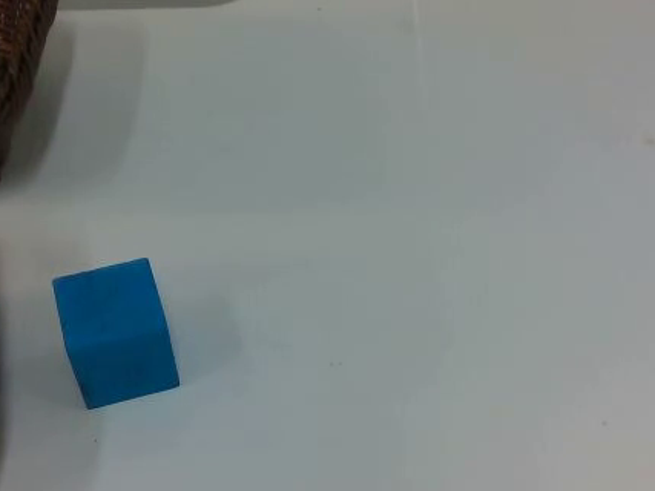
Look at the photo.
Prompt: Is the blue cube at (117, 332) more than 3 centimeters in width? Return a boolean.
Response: true

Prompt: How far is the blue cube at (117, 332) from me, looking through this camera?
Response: Somewhere near 44.2 centimeters.

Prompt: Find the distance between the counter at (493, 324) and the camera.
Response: 50.1 centimeters, roughly.

